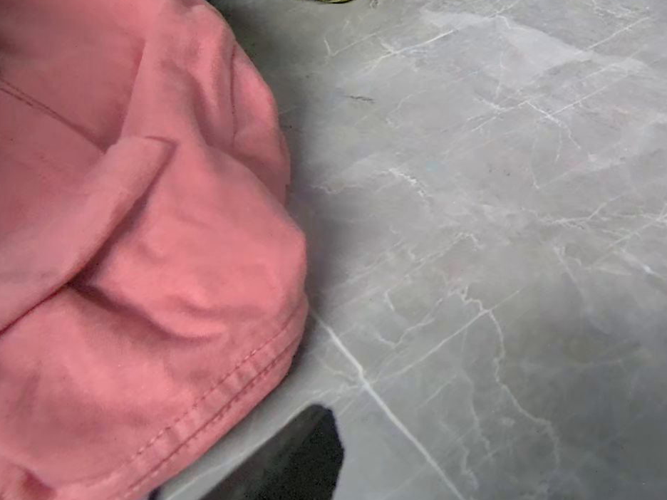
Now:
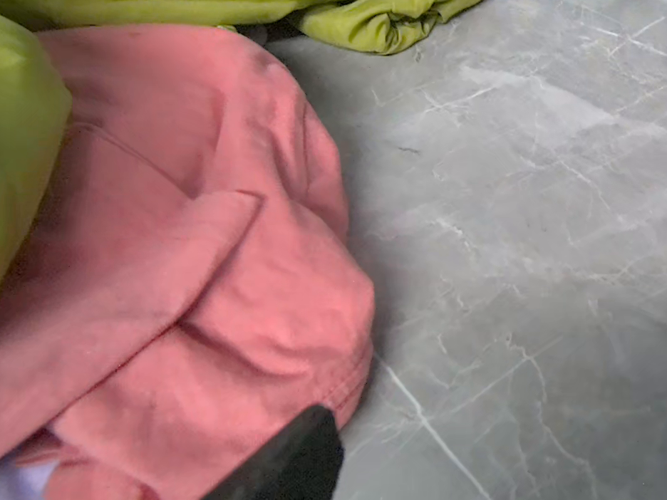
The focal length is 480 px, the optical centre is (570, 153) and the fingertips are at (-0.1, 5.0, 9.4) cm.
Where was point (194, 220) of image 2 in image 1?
[100, 172]
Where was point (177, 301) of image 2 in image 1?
[69, 260]
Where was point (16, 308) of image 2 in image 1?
out of view
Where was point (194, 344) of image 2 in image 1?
[89, 307]
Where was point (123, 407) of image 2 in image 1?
out of view
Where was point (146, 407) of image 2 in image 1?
[28, 378]
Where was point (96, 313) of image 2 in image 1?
out of view
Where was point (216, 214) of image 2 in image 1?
[120, 163]
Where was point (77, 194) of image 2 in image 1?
out of view
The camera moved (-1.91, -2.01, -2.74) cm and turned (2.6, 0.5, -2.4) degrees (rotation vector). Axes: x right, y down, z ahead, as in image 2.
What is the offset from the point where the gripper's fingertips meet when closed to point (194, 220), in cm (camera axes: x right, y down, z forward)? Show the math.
Same point in image 1: (100, 172)
Lens distortion: small
Corrected for the turn = (100, 172) rotated by (-2.6, -0.5, 2.4) degrees = (90, 174)
Shift in x = 90 - 194 = -104 px
Pixels from centre = 90 - 570 = -480 px
Depth = (focal length × move right - pixels from centre × move ahead) / shift = (480 × (-1.91) - (-480) × (-2.74)) / (-104) = (-916.8 - 1315.2) / (-104) = -2232 / (-104) = 21.5 cm
Right of the camera ≈ -17.0 cm
Down from the camera ≈ 2.9 cm
Offset = (right, down, depth) - fingertips = (-17.0, 2.9, 21.5) - (-0.1, 5.0, 9.4) = (-16.9, -2.1, 12.1) cm
Between the fingers? no
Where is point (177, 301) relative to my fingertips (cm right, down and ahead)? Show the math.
Same point in image 1: (69, 260)
Lens distortion: small
Corrected for the turn = (69, 260) rotated by (-2.6, -0.5, 2.4) degrees = (50, 263)
Shift in x = 50 - 177 = -127 px
Pixels from centre = 50 - 570 = -520 px
Depth = (focal length × move right - pixels from centre × move ahead) / shift = (480 × (-1.91) - (-520) × (-2.74)) / (-127) = (-916.8 - 1424.8) / (-127) = -2341.6 / (-127) = 18.4 cm
Right of the camera ≈ -15.2 cm
Down from the camera ≈ 5.4 cm
Offset = (right, down, depth) - fingertips = (-15.2, 5.4, 18.4) - (-0.1, 5.0, 9.4) = (-15.1, 0.4, 9.0) cm
Between the fingers? no
